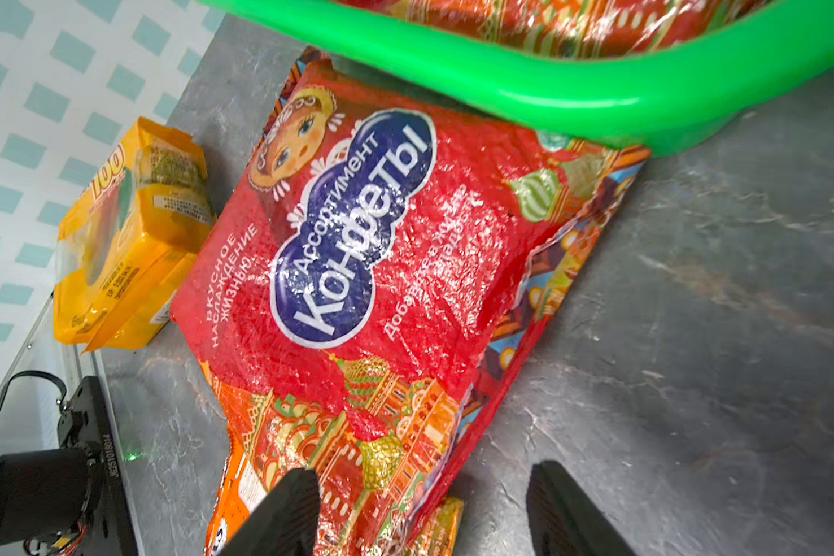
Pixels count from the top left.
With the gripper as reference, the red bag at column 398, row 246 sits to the left.
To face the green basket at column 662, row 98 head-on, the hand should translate 2 inches to the right and 3 inches up.
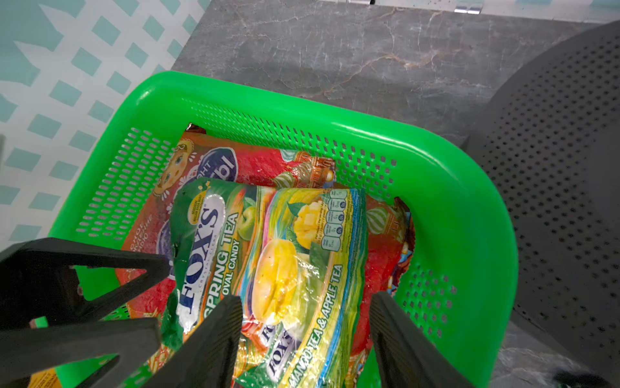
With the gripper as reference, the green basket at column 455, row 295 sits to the right.
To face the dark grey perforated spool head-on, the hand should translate 6 inches to the right and 2 inches up.
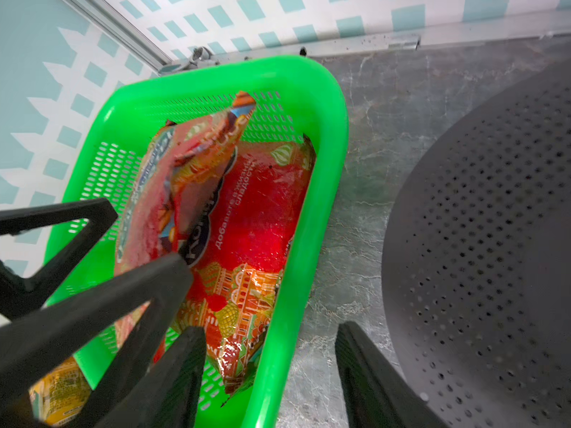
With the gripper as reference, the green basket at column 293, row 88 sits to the right.
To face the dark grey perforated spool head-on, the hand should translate 4 inches to the right and 1 inch up.
